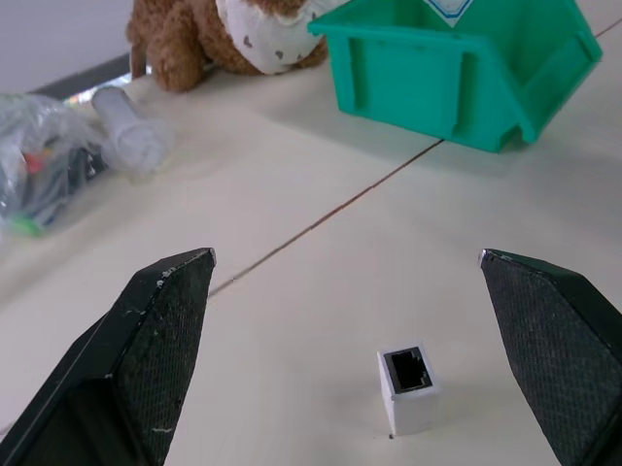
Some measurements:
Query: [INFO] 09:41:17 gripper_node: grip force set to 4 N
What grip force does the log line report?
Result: 4 N
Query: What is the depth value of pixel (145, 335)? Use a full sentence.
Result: Pixel (145, 335) is at a depth of 6.4 cm.
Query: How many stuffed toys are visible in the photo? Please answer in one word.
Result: One
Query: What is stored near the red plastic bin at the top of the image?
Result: The plastic bin is green, not red.
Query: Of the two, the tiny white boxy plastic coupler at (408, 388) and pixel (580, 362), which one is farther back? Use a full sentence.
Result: Comparing the tiny white boxy plastic coupler at (408, 388) with pixel (580, 362), the object at greater depth is the tiny white boxy plastic coupler at (408, 388).
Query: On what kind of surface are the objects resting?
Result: A pale, flat tabletop with a dark seam
